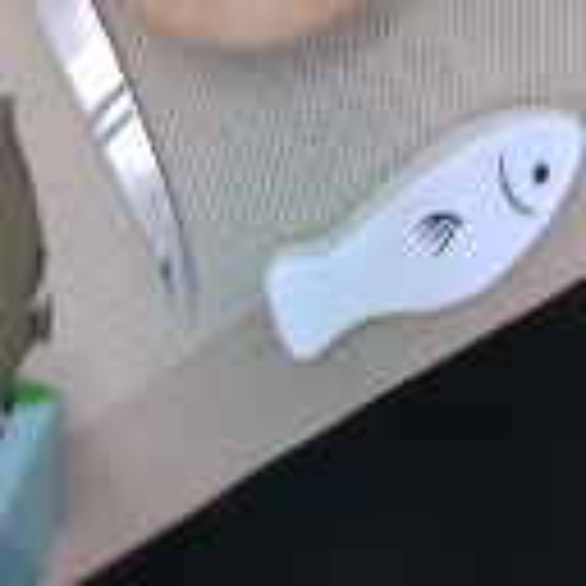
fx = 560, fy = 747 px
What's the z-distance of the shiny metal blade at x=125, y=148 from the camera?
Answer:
about 15.7cm
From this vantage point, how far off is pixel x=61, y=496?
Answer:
about 19.8cm
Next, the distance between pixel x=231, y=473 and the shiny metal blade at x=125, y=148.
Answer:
about 9.5cm
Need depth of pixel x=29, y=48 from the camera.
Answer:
about 15.1cm
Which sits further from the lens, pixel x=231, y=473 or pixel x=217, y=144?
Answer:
pixel x=231, y=473
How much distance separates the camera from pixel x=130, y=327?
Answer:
about 17.9cm
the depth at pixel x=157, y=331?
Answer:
about 18.1cm
